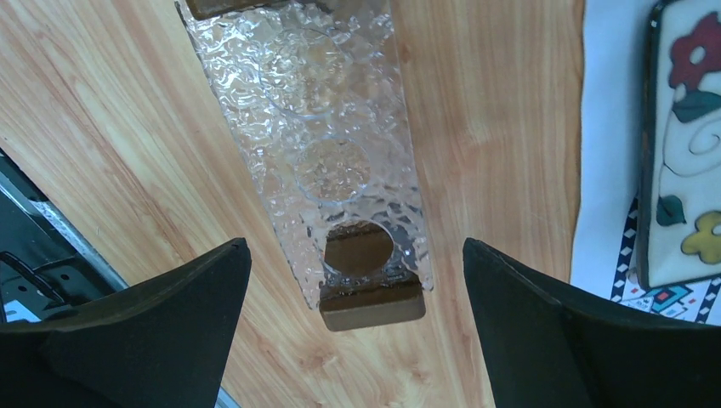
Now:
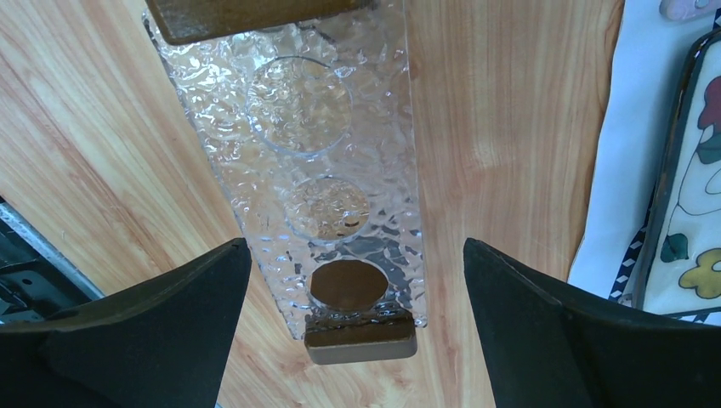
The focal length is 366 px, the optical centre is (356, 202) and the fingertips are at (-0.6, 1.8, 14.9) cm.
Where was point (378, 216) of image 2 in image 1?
[379, 174]
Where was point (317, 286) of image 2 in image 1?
[328, 249]
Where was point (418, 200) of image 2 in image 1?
[416, 170]
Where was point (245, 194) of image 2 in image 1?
[260, 157]
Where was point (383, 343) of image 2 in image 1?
[393, 304]
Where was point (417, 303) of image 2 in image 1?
[422, 264]
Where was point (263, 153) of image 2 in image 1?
[274, 117]
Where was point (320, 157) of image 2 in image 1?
[324, 119]
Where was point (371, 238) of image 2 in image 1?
[374, 197]
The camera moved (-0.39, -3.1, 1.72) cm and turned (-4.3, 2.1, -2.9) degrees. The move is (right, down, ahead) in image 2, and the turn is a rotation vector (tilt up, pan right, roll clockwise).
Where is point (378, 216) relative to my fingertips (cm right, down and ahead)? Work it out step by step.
Match in image 1: (379, 174)
Lens distortion: small
Without the rotation = (379, 174) rotated by (4.3, -2.1, 2.9) degrees = (368, 147)
Disparity in y = 147 − 216 = -69 px
Pixels from centre = 147 − 202 = -55 px
Depth = (focal length × move down − pixels from centre × move ahead) ÷ disparity = (366 × (-3.1) − (-55) × 1.72) ÷ (-69) = (-1134.6 − (-94.6)) ÷ (-69) = -1040 ÷ (-69) = 15.1 cm
Right of the camera = (x − centre x) × depth ÷ focal length = (378 − 356) × 15.1 ÷ 366 = 0.9 cm
Down from the camera = (y − centre y) × depth ÷ focal length = (216 − 202) × 15.1 ÷ 366 = 0.6 cm
From the fingertips = (right, down, depth) − fingertips = (0.9, 0.6, 15.1) − (-0.6, 1.8, 14.9) = (1.5, -1.2, 0.2) cm
Between the fingers? maybe
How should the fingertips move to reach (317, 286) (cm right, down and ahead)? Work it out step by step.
Match in image 1: (328, 249)
Lens distortion: small
Without the rotation = (328, 249) rotated by (4.3, -2.1, 2.9) degrees = (313, 220)
Disparity in y = 220 − 286 = -66 px
Pixels from centre = 220 − 202 = 18 px
Depth = (focal length × move down − pixels from centre × move ahead) ÷ disparity = (366 × (-3.1) − 18 × 1.72) ÷ (-66) = (-1134.6 − 30.96) ÷ (-66) = -1165.56 ÷ (-66) = 17.7 cm
Right of the camera = (x − centre x) × depth ÷ focal length = (317 − 356) × 17.7 ÷ 366 = -1.9 cm
Down from the camera = (y − centre y) × depth ÷ focal length = (286 − 202) × 17.7 ÷ 366 = 4.1 cm
From the fingertips = (right, down, depth) − fingertips = (-1.9, 4.1, 17.7) − (-0.6, 1.8, 14.9) = (-1.3, 2.3, 2.8) cm
Between the fingers? no
